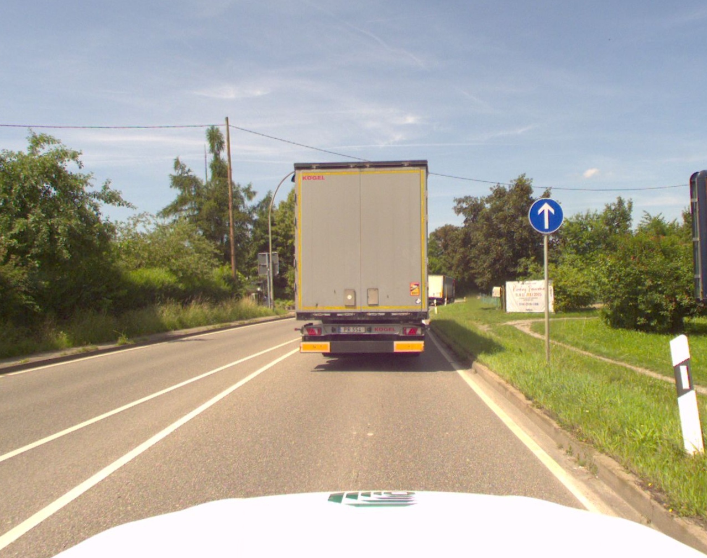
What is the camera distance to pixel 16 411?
7.09 meters

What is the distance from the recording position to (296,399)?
7.64 metres

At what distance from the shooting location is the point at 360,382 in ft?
29.7

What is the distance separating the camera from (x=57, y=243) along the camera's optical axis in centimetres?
1508

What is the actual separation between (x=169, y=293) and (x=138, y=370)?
13.1 m

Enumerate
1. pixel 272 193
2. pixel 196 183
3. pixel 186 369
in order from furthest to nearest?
pixel 272 193, pixel 196 183, pixel 186 369

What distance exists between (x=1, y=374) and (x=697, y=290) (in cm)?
1436

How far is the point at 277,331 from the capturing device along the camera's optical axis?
21199 millimetres

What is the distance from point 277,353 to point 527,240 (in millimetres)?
24611

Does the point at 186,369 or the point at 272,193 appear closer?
the point at 186,369

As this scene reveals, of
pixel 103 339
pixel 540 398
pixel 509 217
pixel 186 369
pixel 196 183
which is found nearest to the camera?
pixel 540 398

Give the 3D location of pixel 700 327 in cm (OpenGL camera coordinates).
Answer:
(1199, -169, -1829)

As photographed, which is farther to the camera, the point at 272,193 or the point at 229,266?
the point at 272,193

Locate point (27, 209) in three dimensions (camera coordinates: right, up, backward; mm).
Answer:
(-9331, 1953, -15577)

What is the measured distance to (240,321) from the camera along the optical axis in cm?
2469

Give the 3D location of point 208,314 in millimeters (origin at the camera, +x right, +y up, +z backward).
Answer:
(-6668, -1614, -24741)

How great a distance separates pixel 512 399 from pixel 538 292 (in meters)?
23.6

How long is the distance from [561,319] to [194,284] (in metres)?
17.4

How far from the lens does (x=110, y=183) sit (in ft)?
53.3

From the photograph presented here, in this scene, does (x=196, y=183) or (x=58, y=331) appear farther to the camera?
(x=196, y=183)

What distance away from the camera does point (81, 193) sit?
1631 cm

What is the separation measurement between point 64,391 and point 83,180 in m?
11.2

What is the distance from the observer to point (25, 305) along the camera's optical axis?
14.7 meters
